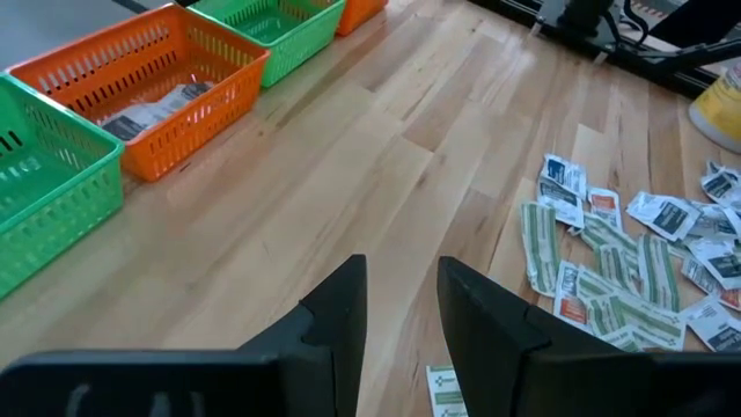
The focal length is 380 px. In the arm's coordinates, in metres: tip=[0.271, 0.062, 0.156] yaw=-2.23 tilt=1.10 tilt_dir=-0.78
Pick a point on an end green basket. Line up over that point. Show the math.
End green basket: at (60, 172)
Going straight down, the gripper lands at: (333, 413)
Gap right in the image ≈ -0.215 m
Gap up in the image ≈ 0.145 m
Image right, in the arm's axes = (cos(yaw), sin(yaw)) = (cos(-2.23), sin(-2.23)) = (-0.612, -0.790)
Image up, in the arm's axes = (-sin(yaw), cos(yaw)) = (0.790, -0.612)
Move = gap right × image right + gap up × image up = -0.215 × (-0.612, -0.790) + 0.145 × (0.790, -0.612) = (0.246, 0.081) m
Goal = tip + move = (0.271, 0.062) + (0.246, 0.081) = (0.517, 0.143) m
Length of the move = √(0.246² + 0.081²) = 0.259 m
Lined up before the move (within 0.02 m)? 0.259 ≥ 0.02, so no
